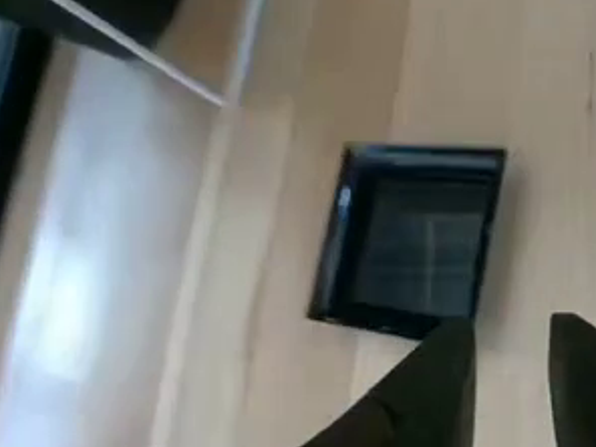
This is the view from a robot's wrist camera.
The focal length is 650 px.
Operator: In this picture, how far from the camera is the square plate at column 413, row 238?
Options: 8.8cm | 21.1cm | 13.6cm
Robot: 21.1cm
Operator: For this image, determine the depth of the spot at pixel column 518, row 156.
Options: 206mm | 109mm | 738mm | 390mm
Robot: 206mm
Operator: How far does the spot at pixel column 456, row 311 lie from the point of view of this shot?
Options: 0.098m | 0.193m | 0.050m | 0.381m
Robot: 0.193m
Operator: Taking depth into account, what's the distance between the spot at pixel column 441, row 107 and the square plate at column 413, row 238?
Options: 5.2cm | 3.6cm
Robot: 5.2cm
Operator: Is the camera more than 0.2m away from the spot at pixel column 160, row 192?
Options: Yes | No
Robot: Yes
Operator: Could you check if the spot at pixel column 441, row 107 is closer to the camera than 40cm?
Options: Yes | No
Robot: Yes
